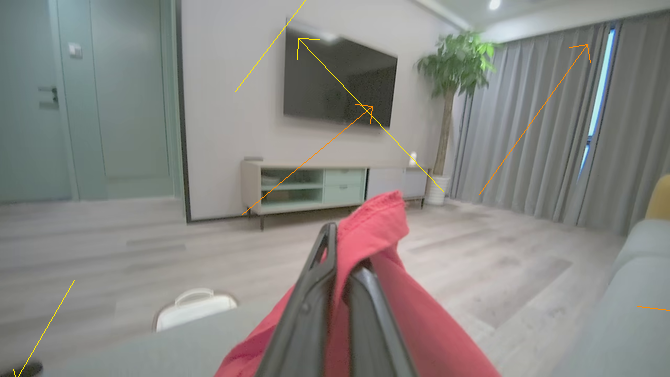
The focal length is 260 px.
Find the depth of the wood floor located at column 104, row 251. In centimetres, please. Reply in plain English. I'd estimate 147cm.
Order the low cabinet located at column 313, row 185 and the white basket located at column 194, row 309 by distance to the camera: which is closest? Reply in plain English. The white basket, I think.
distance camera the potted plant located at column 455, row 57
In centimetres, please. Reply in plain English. About 261cm from the camera.
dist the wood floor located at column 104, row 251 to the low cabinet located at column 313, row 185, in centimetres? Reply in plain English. ~140cm
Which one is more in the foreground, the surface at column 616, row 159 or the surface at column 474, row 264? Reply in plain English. The surface at column 474, row 264, I think.
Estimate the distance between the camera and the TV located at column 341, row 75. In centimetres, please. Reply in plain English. Roughly 227cm from the viewpoint.
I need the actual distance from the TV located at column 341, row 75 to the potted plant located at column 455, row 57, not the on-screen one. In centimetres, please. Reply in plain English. I'd say 129cm.
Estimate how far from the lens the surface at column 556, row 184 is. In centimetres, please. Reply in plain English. 274cm, roughly.
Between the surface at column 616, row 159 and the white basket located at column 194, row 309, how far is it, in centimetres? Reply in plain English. 359cm
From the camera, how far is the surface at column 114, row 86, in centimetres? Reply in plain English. 241cm from the camera.
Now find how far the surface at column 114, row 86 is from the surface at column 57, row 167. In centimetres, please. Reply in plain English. That's roughly 94cm.
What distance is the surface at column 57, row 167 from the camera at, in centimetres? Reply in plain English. Estimated at 233cm.
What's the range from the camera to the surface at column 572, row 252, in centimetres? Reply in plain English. That's 187cm.
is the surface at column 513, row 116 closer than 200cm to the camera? no
